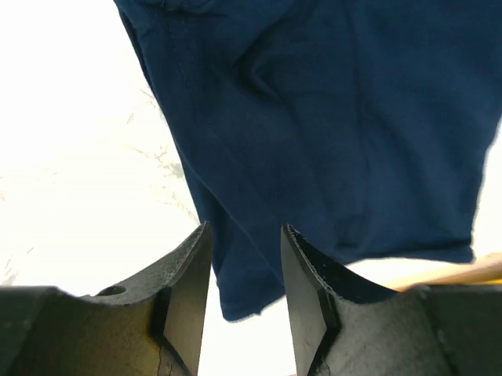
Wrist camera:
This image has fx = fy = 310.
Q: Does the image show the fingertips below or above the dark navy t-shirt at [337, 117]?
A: below
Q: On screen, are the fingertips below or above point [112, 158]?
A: below
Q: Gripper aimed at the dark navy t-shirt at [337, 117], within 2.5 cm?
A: no
